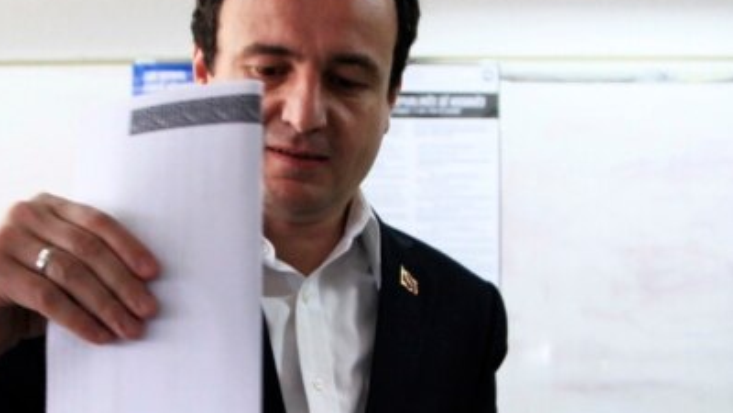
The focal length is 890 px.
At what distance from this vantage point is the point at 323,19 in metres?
0.79

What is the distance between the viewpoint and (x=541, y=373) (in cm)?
260

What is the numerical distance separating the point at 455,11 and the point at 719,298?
3.71 ft

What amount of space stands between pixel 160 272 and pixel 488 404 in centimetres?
52

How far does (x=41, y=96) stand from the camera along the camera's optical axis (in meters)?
2.56

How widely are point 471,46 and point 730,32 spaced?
765mm

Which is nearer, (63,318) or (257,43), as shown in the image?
(63,318)

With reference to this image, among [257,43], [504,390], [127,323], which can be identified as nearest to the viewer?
[127,323]

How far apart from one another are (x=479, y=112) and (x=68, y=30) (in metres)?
1.23

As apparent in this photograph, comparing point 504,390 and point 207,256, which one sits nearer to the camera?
point 207,256

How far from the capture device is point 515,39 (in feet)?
8.86

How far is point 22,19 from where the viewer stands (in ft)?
8.49

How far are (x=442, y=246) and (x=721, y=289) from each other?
82 centimetres

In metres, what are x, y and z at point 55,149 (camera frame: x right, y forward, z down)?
(-0.91, 2.56, -0.17)

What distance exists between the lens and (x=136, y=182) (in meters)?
0.55

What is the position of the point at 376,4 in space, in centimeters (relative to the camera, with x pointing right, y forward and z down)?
(1, 84, -19)

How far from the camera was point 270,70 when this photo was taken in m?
0.80

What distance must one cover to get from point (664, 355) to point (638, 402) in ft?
0.51

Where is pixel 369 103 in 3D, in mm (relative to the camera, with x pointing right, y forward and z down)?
(2, 833, -95)

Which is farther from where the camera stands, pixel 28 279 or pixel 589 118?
pixel 589 118

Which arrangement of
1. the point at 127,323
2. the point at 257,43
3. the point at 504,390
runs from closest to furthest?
the point at 127,323 < the point at 257,43 < the point at 504,390

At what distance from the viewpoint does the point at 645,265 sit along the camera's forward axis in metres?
2.67

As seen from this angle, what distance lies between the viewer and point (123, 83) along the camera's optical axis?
8.49 feet
